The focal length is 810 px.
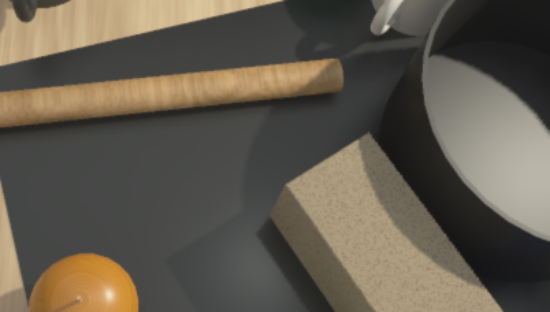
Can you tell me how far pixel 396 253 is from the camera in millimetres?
504

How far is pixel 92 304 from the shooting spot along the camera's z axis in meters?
0.48

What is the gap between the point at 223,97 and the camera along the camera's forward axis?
586mm

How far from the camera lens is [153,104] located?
57.7 centimetres

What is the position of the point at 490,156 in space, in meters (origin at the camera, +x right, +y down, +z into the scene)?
(0.161, 0.000, 0.616)

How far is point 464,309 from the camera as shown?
19.63 inches

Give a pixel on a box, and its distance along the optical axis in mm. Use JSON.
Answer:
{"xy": [382, 260], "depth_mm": 502}

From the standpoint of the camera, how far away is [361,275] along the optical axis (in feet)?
1.63

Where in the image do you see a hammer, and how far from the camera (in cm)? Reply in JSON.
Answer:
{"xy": [88, 101], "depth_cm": 56.5}

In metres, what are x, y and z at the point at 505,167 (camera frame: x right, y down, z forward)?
(0.171, 0.008, 0.615)

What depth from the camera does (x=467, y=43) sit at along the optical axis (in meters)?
0.65

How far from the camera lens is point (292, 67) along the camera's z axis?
59.6cm
